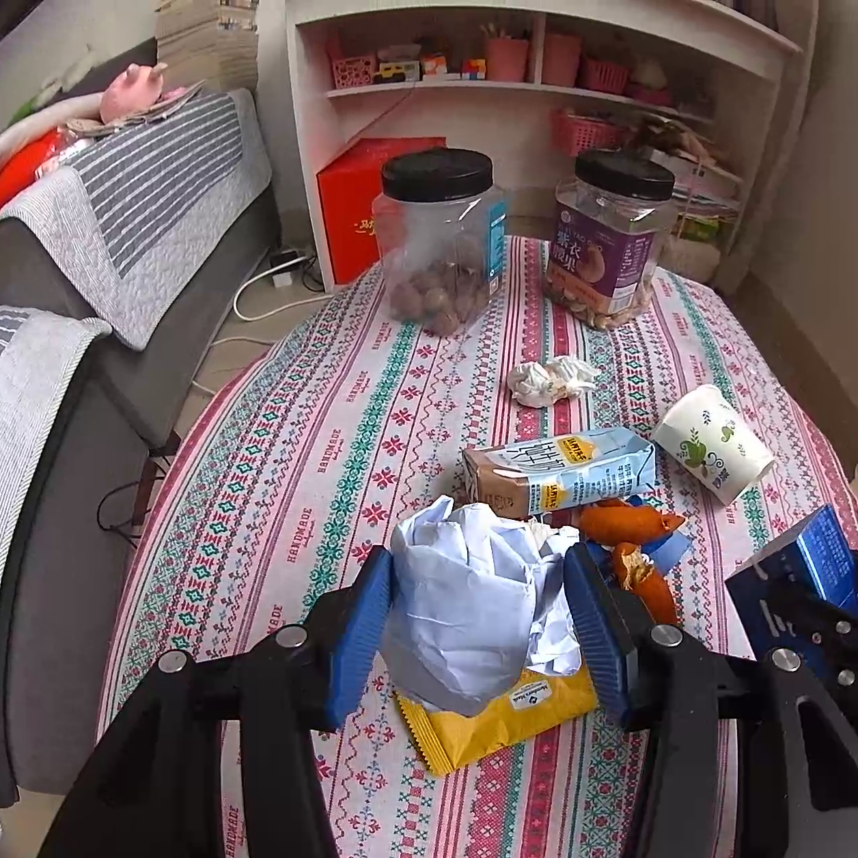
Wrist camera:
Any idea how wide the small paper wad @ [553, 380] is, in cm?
Just about 3.4 cm.
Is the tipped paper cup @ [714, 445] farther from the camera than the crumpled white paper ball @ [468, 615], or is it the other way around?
The tipped paper cup lies farther out.
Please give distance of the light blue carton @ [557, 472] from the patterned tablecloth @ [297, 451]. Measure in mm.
Looks like 199 mm.
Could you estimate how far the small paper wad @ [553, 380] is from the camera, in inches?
Roughly 12.4 in.
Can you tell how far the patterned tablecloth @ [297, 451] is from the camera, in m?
Around 0.309 m.
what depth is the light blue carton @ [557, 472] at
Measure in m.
0.248 m.
